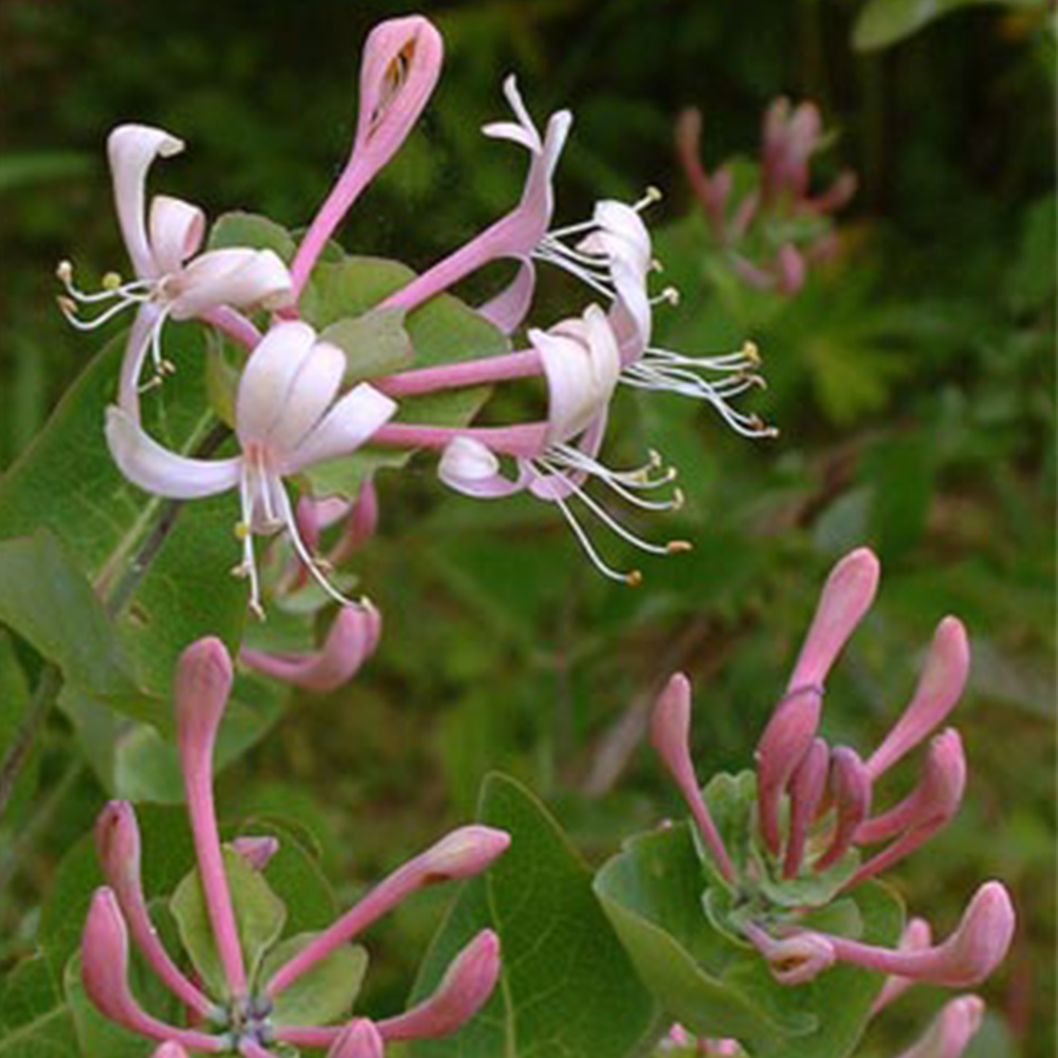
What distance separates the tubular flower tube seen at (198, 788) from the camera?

Maybe 34.0 centimetres.

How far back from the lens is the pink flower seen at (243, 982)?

33.7 centimetres or so.

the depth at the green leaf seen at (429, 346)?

34.9 centimetres, roughly.

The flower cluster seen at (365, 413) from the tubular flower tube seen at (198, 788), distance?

roughly 4.2 centimetres

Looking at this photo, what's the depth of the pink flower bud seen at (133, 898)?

33.2 centimetres or so.

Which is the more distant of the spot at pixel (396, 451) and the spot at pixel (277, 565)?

Probably the spot at pixel (277, 565).

